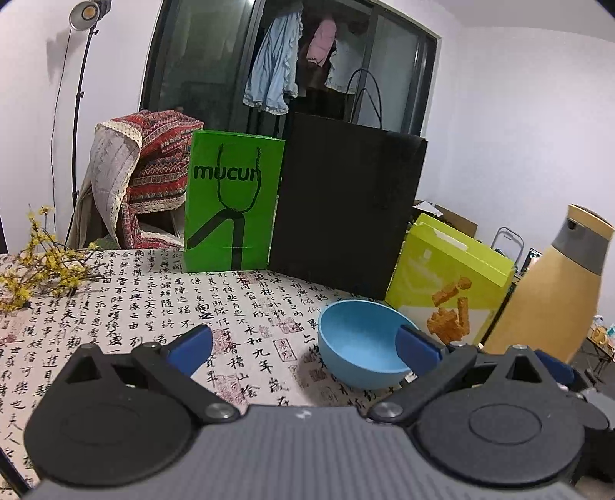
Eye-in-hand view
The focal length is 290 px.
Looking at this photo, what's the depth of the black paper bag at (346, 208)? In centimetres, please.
Roughly 54.6 cm from the viewpoint.

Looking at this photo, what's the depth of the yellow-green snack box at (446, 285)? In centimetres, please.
Roughly 46.1 cm from the viewpoint.

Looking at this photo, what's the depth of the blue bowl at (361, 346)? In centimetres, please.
Roughly 42.7 cm from the viewpoint.

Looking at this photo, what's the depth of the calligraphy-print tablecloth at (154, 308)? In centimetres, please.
Roughly 43.0 cm from the viewpoint.

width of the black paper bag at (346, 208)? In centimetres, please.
It measures about 26.0 cm.

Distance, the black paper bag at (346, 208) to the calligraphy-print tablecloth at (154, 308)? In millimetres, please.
Roughly 395 mm.

